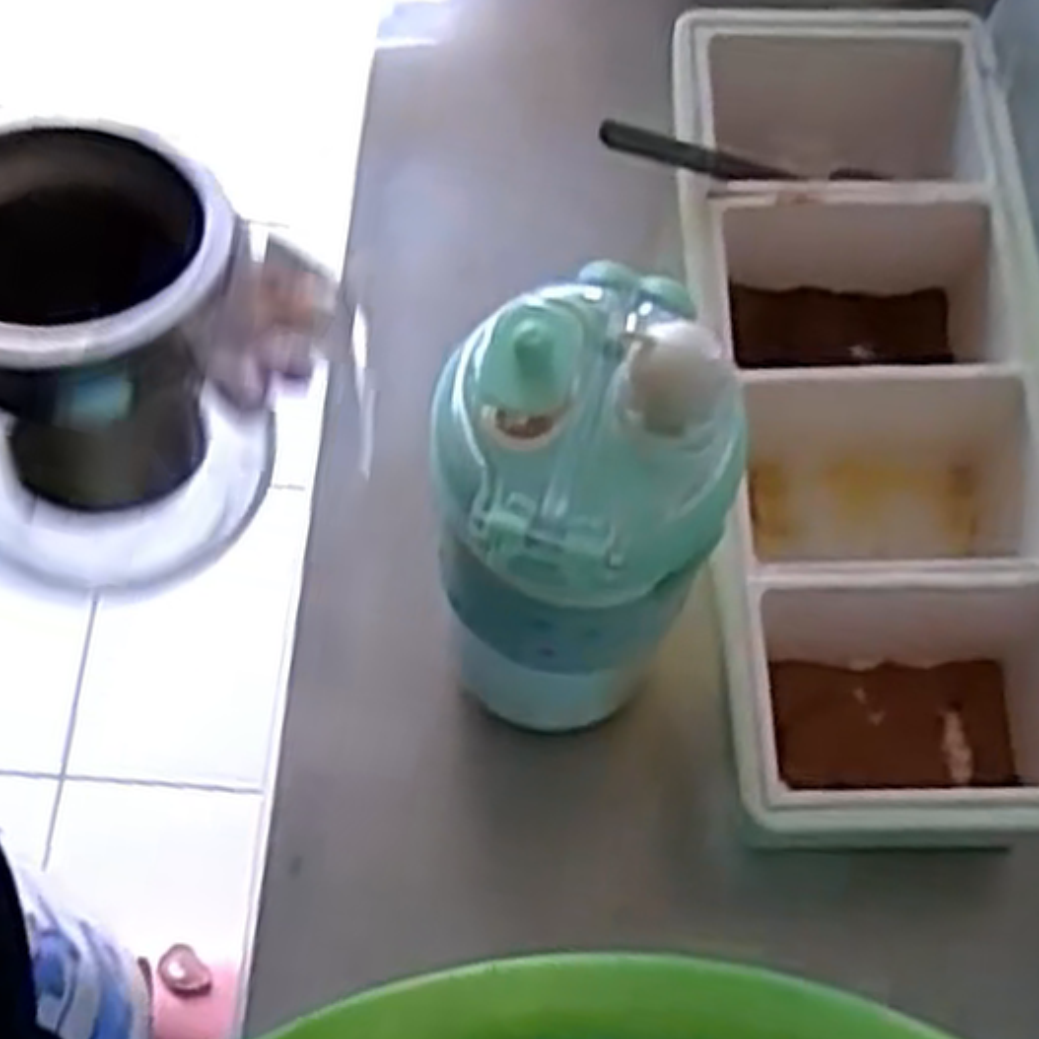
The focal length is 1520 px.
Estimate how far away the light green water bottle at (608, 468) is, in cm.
44.4
